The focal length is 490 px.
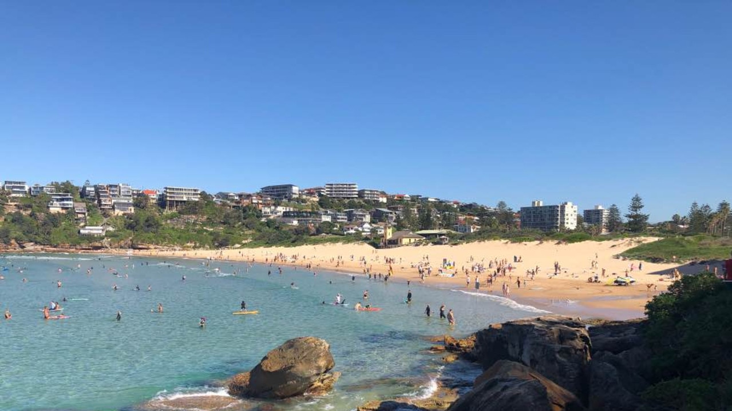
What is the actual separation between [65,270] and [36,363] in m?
56.4

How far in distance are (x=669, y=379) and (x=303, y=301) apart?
106 ft

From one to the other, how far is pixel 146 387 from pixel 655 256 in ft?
171

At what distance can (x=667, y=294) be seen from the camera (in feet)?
57.6

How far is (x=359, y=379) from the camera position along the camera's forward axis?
19438 millimetres

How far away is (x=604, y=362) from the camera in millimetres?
13109

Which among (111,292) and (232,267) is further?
(232,267)

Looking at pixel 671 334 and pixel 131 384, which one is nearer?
pixel 671 334

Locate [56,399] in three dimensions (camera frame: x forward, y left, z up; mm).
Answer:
(17625, 11172, -7034)

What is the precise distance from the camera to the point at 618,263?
178 feet

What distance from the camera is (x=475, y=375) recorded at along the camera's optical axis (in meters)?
19.7

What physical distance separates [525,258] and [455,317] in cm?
3582

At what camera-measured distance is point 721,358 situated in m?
11.9

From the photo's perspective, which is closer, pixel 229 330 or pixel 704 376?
pixel 704 376

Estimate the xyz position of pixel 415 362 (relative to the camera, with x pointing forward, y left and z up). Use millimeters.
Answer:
(21859, -2207, -7030)

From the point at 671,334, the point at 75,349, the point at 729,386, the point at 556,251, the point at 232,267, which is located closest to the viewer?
the point at 729,386

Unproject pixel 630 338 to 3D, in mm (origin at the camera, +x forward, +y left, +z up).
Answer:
(18219, -9880, -4983)

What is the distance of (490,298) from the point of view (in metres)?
41.8

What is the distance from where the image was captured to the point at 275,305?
39781 millimetres

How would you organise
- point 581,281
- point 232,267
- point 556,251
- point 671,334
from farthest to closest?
1. point 232,267
2. point 556,251
3. point 581,281
4. point 671,334

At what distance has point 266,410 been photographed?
635 inches

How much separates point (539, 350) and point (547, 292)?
1198 inches

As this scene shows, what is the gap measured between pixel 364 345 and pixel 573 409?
1542 centimetres
